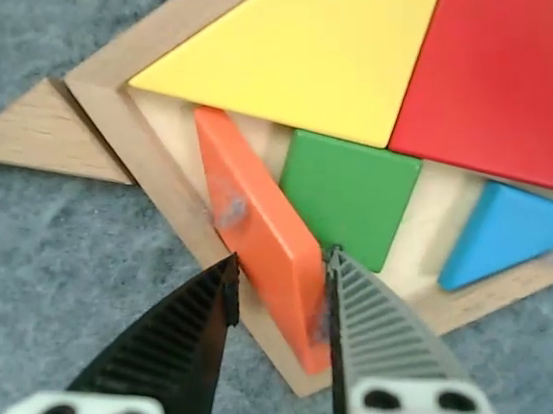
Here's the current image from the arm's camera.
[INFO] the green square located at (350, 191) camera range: 4.5 inches
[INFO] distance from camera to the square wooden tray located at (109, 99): 4.3 inches
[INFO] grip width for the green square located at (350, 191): 1.4 inches
